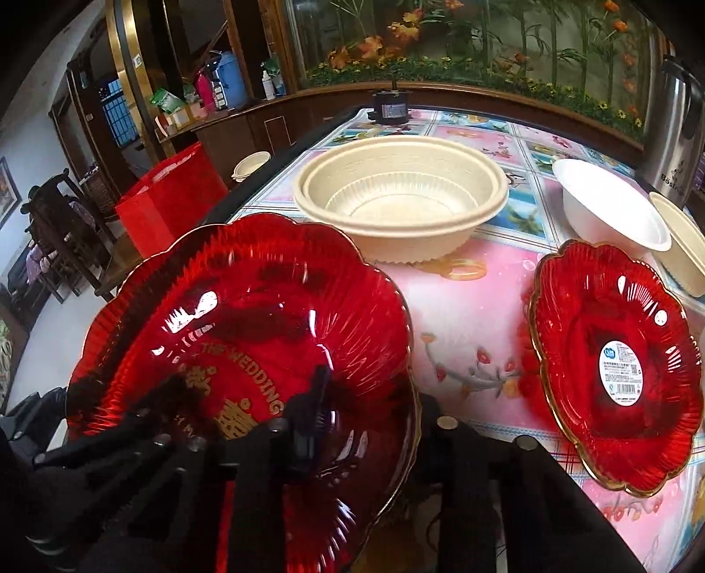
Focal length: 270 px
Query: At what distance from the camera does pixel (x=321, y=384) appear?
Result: About 4.3 in
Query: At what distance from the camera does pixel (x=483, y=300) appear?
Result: About 5.8 in
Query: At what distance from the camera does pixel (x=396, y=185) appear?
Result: About 8.7 in
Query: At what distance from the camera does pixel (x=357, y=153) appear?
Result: About 8.0 in
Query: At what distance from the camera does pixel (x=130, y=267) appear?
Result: About 28.3 in
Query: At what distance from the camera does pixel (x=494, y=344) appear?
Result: About 5.1 in
